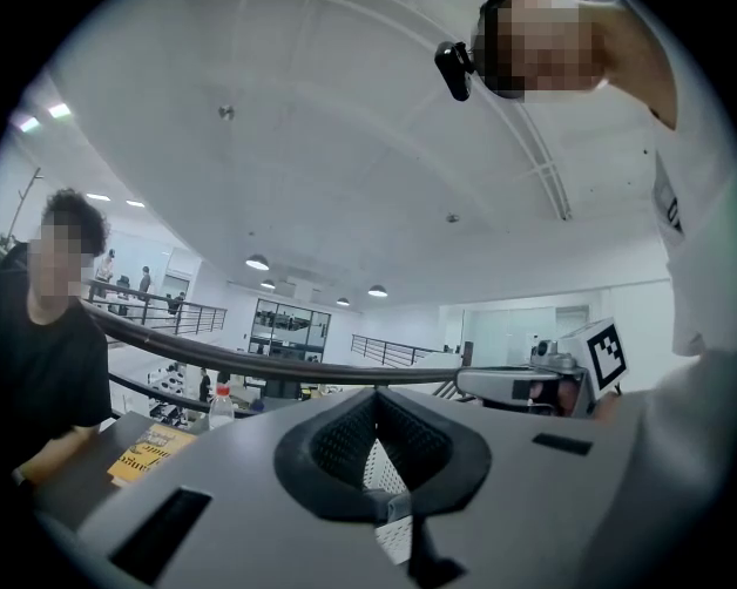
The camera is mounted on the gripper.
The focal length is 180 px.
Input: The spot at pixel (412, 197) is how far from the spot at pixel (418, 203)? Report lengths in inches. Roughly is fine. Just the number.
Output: 6
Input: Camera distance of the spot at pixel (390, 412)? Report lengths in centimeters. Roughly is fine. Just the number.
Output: 9
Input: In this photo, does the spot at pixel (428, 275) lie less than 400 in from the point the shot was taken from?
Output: yes
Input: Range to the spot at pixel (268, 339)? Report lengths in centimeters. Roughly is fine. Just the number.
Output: 565
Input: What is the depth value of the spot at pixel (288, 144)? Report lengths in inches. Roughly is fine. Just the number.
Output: 75
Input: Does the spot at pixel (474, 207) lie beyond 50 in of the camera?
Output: yes
